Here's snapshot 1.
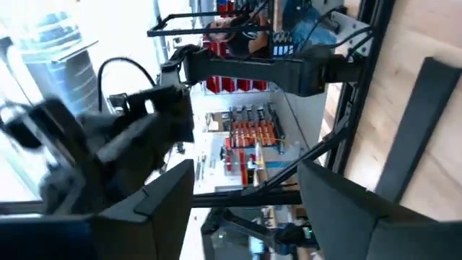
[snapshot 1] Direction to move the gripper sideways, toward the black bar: right.
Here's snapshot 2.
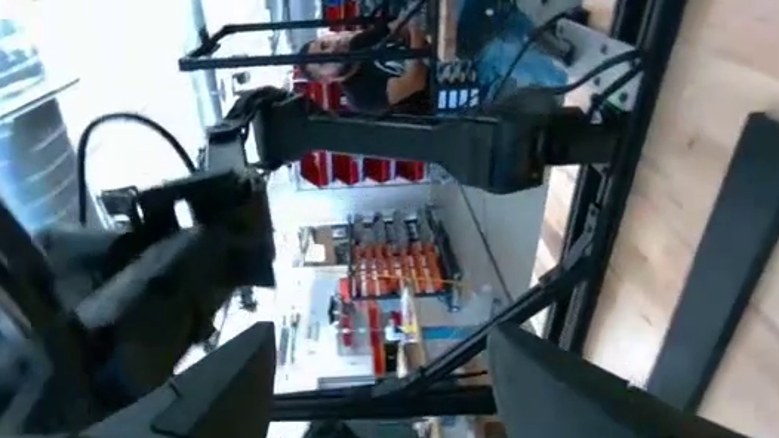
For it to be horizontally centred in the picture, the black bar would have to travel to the left.
